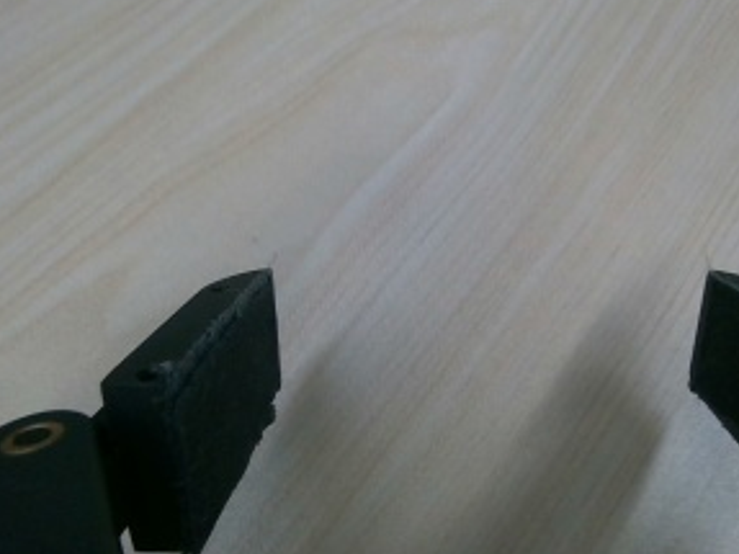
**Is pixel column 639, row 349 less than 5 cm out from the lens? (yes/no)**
No.

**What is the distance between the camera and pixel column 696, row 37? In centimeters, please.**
About 14.1 cm from the camera.

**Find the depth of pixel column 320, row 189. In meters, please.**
0.133 m.

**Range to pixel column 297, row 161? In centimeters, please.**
That's 13.7 cm.

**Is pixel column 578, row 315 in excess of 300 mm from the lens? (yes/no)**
No.

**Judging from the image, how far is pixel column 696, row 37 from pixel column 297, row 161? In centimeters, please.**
Around 11.2 cm.

